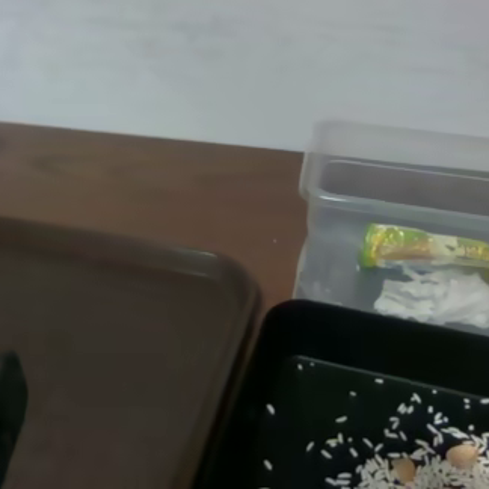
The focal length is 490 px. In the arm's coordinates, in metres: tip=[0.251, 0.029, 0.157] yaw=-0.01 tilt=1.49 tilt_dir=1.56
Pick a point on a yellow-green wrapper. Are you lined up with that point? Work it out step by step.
Yellow-green wrapper: at (396, 245)
Where the gripper would land if lowered vertically: below the image
Offset right in the image ~ 0.103 m
Offset up in the image ~ 0.249 m
Image right, in the arm's axes = (cos(yaw), sin(yaw)) = (cos(-0.01), sin(-0.01)) = (1.000, -0.010)
Image up, in the arm's axes = (-sin(yaw), cos(yaw)) = (0.010, 1.000)
Move = offset right * image right + offset up * image up = 0.103 * (1.000, -0.010) + 0.249 * (0.010, 1.000) = (0.105, 0.248) m
New position = tip + move = (0.251, 0.029) + (0.105, 0.248) = (0.356, 0.277) m
Length of the move = sqrt(0.105**2 + 0.248**2) = 0.269 m
Lined up (within 0.02 m)? 0.269 >= 0.02, so no
